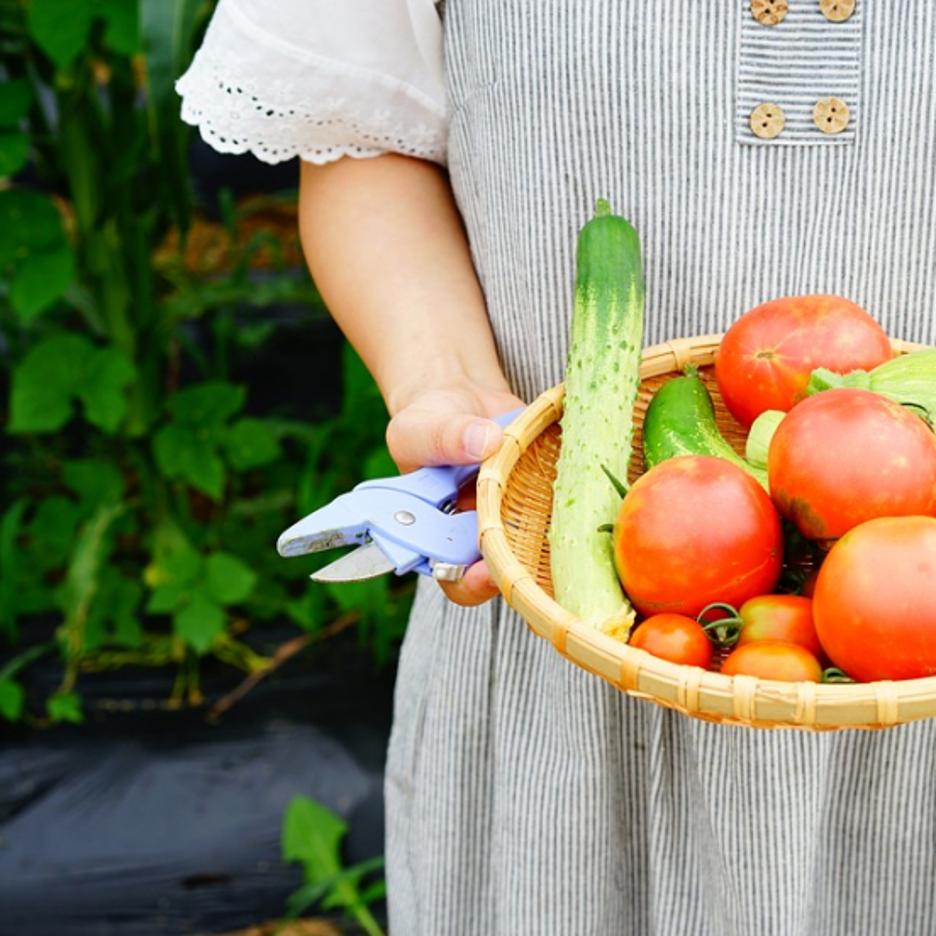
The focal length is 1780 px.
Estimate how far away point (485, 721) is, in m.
0.902
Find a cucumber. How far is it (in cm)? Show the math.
Pixel: (599, 421)
Opposite edges: (585, 621), (606, 200)
Size in the image = sqrt((606 - 585)**2 + (621 - 200)**2) = 422 px
Physical size ~ 18.5 cm
Depth = focal length * physical size / size in the image = 1780 * 18.5 / 422 = 78.0 cm
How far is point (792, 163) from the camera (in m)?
0.803
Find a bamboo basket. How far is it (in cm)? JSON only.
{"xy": [741, 692], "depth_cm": 65.6}
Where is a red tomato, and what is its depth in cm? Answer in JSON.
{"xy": [916, 601], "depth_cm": 69.4}
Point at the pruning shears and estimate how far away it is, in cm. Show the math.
Pixel: (394, 526)
Opposite edges: (280, 553), (519, 414)
Size in the image = sqrt((519 - 280)**2 + (553 - 414)**2) = 276 px
Physical size ~ 11.9 cm
Depth = focal length * physical size / size in the image = 1780 * 11.9 / 276 = 76.7 cm
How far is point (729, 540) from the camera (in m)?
0.741
